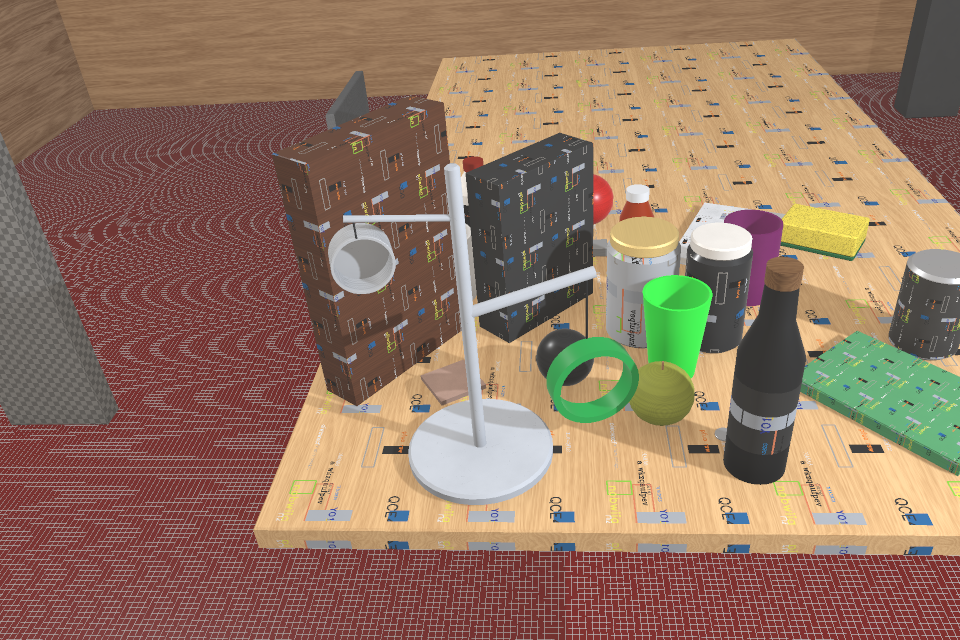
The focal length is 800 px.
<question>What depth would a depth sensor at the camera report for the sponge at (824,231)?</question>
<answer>That's 1.11 m.</answer>
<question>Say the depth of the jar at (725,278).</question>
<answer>It's 0.89 m away.</answer>
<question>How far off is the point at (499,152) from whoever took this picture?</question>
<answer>Roughly 1.54 m from the viewpoint.</answer>
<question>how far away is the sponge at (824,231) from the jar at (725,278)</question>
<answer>About 0.31 m apart.</answer>
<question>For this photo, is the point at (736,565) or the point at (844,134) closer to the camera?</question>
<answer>The point at (844,134) is closer.</answer>
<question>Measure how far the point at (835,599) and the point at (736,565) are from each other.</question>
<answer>Somewhere around 0.20 m.</answer>
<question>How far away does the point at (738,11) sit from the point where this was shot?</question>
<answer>4.14 m or so.</answer>
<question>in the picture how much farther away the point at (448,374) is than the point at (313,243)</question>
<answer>The gap is 0.14 m.</answer>
